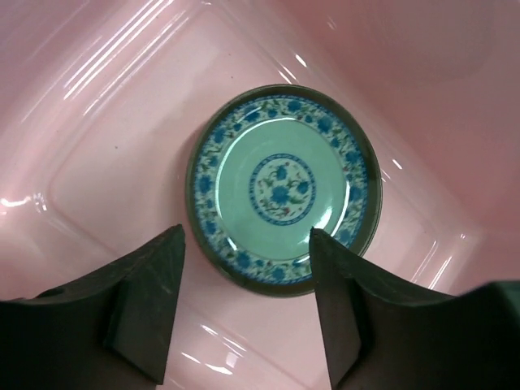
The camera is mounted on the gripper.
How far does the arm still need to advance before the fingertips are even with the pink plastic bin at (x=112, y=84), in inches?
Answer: 5 inches
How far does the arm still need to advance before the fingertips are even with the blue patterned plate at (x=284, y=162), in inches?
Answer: 4 inches
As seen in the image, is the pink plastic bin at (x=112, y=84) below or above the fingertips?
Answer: above
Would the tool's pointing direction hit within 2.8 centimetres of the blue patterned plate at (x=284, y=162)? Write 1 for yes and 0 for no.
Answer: 0
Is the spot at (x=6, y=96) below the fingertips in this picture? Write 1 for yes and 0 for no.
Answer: 0
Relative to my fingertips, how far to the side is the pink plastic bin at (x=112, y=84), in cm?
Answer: left: 10 centimetres
